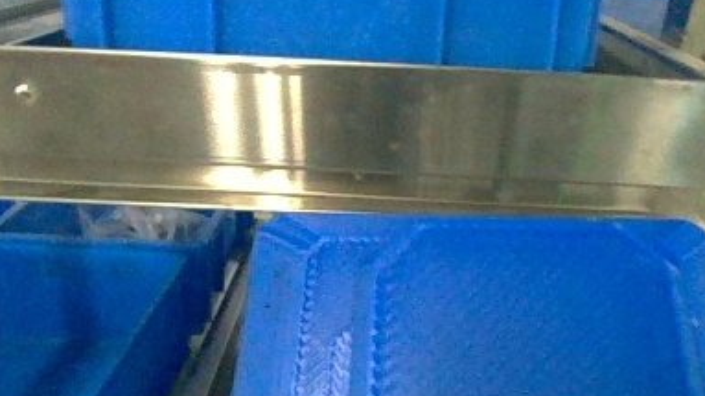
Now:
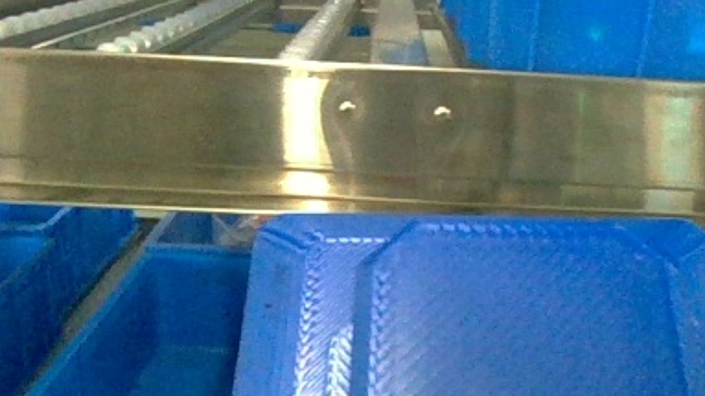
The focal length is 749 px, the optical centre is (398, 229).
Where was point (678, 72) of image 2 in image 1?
[256, 48]
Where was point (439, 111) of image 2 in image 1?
[14, 89]
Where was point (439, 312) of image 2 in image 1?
moved
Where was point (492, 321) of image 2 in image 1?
moved
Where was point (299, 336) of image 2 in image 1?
moved
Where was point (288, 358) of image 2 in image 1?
moved
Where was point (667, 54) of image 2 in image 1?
[247, 31]
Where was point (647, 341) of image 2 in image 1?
on the gripper
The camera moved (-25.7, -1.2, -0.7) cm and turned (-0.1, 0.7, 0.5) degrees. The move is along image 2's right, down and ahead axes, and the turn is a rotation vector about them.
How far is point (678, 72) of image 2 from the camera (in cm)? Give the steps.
In image 1: (256, 48)
Lens distortion: small
With the camera's turn undone = (256, 48) rotated by (0.1, -0.7, -0.5) degrees = (245, 47)
Shift in x = 245 - 678 = -433 px
Pixels from centre = 245 - 398 = -153 px
Depth = (focal length * move right - pixels from centre * move ahead) / shift = (749 * (-25.7) - (-153) * (-0.7)) / (-433) = (-19249.3 - 107.1) / (-433) = -19356.4 / (-433) = 44.7 cm
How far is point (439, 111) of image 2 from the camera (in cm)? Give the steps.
In image 1: (14, 89)
Lens distortion: small
With the camera's turn undone = (14, 89) rotated by (0.1, -0.7, -0.5) degrees = (1, 90)
Shift in x = 1 - 439 = -438 px
Pixels from centre = 1 - 398 = -397 px
Depth = (focal length * move right - pixels from centre * move ahead) / shift = (749 * (-25.7) - (-397) * (-0.7)) / (-438) = (-19249.3 - 277.9) / (-438) = -19527.2 / (-438) = 44.6 cm
